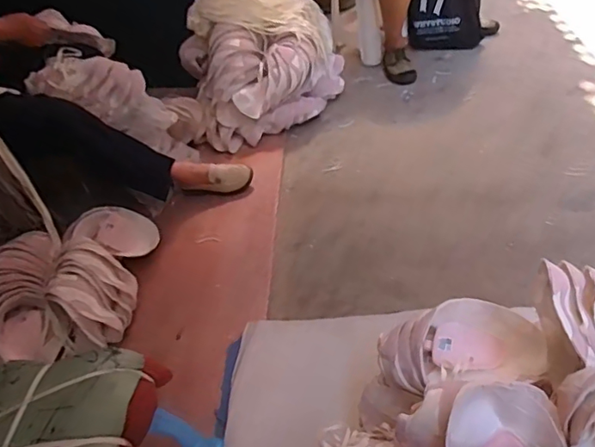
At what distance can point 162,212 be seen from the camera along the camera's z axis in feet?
5.61

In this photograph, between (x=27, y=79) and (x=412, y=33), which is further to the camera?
(x=412, y=33)

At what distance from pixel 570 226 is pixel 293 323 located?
73.4 cm

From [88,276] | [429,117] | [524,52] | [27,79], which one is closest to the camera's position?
[88,276]

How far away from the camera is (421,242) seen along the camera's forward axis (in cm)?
132.8

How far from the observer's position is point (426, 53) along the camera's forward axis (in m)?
2.18

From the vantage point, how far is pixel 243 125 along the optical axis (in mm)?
1853

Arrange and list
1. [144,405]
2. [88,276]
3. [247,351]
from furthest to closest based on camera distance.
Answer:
[88,276] > [247,351] > [144,405]

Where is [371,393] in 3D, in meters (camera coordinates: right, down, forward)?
(0.131, 0.299, 0.874)

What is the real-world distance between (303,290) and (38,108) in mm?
882

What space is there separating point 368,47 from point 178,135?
868mm

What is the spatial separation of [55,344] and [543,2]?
8.245 ft

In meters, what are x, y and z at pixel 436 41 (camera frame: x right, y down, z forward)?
(0.588, -0.751, 2.193)

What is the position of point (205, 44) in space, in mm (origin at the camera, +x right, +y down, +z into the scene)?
(-295, -594, 1891)

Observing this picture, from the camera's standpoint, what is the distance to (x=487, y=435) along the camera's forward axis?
63.1cm

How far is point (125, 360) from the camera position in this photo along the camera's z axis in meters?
0.84

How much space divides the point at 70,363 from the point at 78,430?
0.391 feet

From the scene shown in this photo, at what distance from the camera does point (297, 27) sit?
1773mm

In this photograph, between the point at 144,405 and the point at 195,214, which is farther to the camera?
the point at 195,214

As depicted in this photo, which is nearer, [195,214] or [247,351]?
[247,351]

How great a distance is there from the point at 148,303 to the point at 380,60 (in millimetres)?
1393

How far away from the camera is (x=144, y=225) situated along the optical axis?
1.54 m

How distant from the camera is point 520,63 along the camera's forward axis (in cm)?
197.8
